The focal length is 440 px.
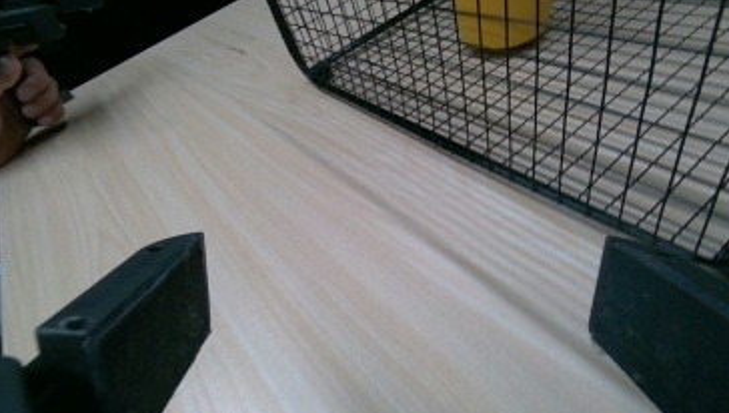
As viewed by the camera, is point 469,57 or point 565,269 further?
point 469,57

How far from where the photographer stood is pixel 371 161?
0.858 ft

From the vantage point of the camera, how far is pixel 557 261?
0.587 feet

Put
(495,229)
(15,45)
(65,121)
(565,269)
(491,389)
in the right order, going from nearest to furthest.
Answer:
(491,389)
(565,269)
(495,229)
(15,45)
(65,121)

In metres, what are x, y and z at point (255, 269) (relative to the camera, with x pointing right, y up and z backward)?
(-0.057, -0.033, -0.224)

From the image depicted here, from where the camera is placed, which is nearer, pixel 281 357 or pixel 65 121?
pixel 281 357

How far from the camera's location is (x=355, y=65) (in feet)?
1.157

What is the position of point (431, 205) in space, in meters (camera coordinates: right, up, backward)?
(0.034, 0.000, -0.222)

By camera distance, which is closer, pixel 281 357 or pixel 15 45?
pixel 281 357

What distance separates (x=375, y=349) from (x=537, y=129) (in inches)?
5.77

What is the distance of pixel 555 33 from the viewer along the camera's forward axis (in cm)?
29.8

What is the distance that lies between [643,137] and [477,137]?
7.8cm

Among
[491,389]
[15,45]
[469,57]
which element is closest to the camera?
[491,389]

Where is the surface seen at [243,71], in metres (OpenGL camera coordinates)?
(-0.117, 0.130, -0.419)

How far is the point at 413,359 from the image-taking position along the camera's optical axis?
0.165 m

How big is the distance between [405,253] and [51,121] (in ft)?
1.376

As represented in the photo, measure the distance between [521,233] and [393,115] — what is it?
120mm

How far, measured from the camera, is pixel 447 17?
0.365m

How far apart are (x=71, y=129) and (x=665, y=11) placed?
519 millimetres

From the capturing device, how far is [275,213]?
251 mm

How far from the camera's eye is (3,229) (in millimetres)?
330

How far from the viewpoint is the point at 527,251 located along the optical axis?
186 mm

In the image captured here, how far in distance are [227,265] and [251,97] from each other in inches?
7.50
